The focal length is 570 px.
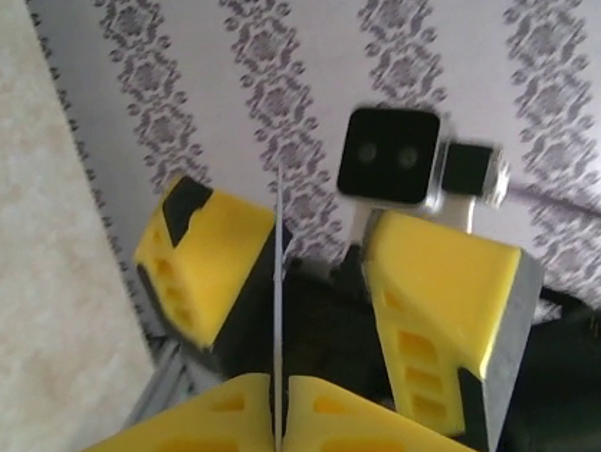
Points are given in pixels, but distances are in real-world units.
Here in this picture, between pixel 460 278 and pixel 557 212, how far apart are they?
542 mm

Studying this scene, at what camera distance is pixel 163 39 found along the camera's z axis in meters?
0.584

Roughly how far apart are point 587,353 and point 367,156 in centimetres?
12.2

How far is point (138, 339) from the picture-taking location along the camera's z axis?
2.064 ft

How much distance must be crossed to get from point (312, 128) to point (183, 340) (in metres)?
0.424

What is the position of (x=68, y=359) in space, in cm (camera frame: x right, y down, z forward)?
(-20.6, 11.8, 49.8)

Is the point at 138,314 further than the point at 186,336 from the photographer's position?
Yes

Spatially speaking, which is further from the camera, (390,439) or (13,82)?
(13,82)

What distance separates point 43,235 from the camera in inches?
19.37

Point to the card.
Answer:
[278,281]

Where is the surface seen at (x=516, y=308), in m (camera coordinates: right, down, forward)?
(0.055, 0.021, 0.146)

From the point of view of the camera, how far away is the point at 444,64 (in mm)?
563

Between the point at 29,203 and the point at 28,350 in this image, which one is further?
the point at 29,203

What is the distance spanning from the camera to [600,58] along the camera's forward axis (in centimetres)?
54.4

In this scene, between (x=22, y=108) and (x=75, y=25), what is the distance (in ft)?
0.479

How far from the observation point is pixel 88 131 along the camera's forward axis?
62.6cm

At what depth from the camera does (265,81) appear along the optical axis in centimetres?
58.9

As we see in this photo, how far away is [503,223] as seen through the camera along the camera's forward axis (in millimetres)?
632
